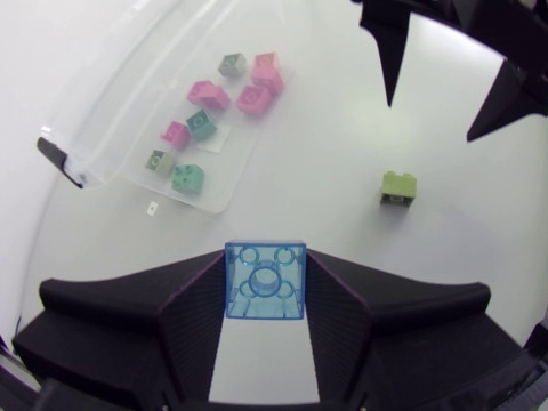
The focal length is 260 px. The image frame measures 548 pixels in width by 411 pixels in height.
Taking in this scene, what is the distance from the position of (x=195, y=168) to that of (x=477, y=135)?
0.946 ft

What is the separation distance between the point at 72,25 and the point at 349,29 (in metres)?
0.60

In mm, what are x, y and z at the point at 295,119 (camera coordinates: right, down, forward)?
(26, -103, 296)

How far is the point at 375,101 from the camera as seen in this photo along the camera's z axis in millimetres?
272

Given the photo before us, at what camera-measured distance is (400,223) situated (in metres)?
0.23

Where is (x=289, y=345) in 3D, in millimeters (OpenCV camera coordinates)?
(16, 134, 221)

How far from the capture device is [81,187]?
13.4 cm

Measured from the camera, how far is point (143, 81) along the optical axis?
0.398ft

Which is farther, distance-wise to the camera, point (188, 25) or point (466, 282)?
point (466, 282)

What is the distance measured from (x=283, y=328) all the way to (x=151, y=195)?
0.24 m

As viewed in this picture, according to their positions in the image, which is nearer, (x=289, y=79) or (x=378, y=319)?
(x=378, y=319)

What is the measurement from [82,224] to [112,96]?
0.25 m

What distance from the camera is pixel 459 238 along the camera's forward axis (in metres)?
0.20

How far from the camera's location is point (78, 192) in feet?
1.32

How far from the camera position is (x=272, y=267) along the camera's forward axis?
0.10m

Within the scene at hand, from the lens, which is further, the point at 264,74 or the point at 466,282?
the point at 264,74

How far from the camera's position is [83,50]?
403mm
